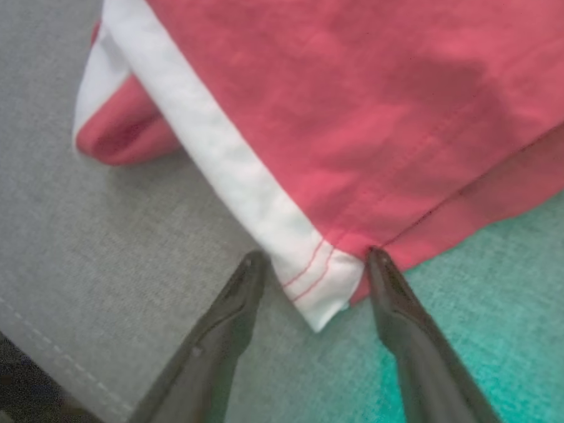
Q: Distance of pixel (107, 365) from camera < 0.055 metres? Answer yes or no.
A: no
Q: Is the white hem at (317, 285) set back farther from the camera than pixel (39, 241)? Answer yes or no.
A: no
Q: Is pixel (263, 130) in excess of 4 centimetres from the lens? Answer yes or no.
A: yes
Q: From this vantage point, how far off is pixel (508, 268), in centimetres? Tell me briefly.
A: Measured from the camera, pixel (508, 268) is 8.5 centimetres away.
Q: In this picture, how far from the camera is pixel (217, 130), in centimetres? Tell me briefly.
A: The z-distance from the camera to pixel (217, 130) is 10.6 centimetres.
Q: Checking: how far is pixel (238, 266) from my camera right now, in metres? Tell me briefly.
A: Measured from the camera, pixel (238, 266) is 0.098 metres away.
